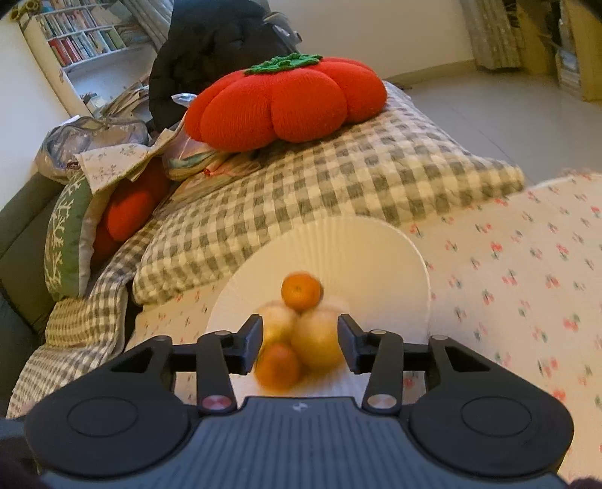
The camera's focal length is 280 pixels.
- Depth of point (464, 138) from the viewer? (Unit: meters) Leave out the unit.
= 1.013
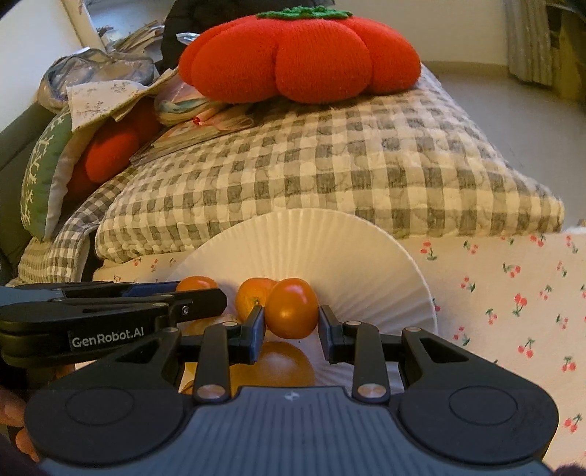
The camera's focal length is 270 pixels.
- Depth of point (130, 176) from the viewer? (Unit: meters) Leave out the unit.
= 0.466
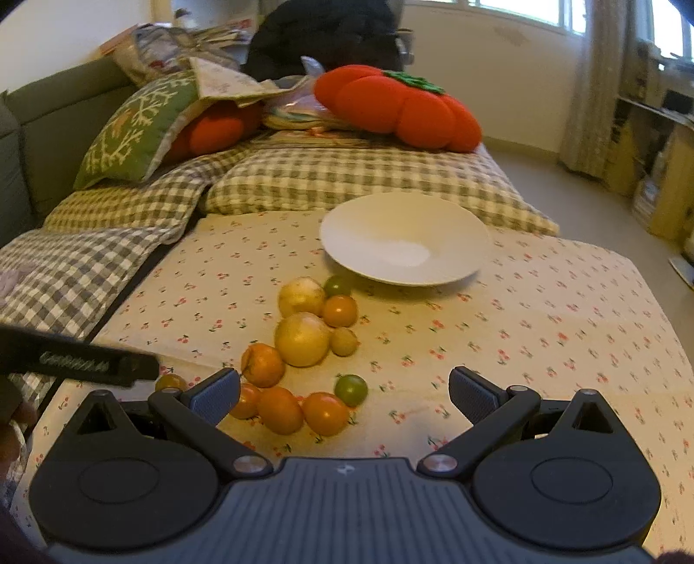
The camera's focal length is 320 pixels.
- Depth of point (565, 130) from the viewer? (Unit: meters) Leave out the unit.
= 1.734
